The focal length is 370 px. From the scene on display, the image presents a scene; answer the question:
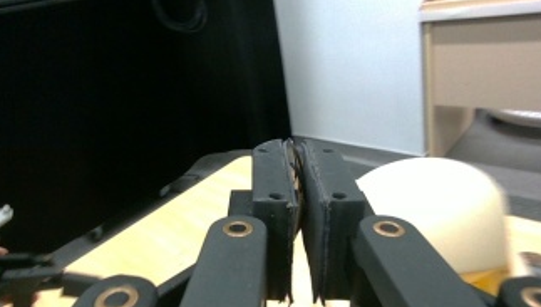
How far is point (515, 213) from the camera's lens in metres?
1.274

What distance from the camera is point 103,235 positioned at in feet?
4.969

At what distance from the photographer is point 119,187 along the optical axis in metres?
1.547

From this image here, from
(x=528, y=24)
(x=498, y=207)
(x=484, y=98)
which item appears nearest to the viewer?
(x=498, y=207)

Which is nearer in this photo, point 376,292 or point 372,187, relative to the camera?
point 376,292

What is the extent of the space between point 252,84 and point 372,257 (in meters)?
1.703

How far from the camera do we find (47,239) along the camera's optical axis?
1364mm

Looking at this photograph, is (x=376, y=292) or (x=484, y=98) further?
(x=484, y=98)

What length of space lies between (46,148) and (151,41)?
0.599 m

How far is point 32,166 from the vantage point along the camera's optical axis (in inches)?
50.25

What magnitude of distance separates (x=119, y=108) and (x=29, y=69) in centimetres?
35.1

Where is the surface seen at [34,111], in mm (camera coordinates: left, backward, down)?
(827, -1246, -147)

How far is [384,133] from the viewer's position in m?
1.688

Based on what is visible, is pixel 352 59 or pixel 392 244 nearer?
pixel 392 244

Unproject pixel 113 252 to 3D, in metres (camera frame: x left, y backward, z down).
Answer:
(0.255, -0.585, 0.160)

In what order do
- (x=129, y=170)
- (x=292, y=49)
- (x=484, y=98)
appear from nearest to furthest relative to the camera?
(x=484, y=98)
(x=129, y=170)
(x=292, y=49)

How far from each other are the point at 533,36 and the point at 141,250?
1319 millimetres

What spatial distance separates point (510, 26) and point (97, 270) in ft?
4.509

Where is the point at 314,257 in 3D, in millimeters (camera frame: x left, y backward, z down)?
(-10, -86, 24)

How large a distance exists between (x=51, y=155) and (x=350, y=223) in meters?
1.488

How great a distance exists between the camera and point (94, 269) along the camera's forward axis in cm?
55.5

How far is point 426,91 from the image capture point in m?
1.483

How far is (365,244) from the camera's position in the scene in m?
0.069
